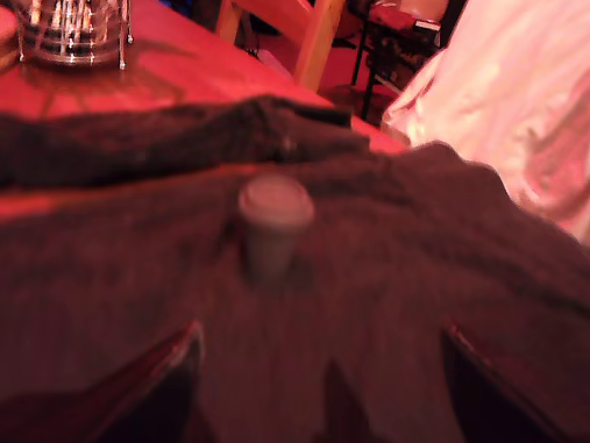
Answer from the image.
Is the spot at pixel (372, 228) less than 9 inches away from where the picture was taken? no
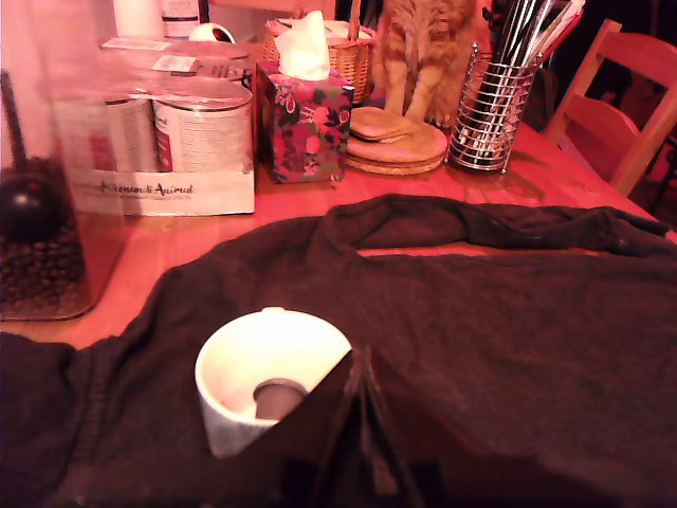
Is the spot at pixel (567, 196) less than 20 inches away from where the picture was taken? no
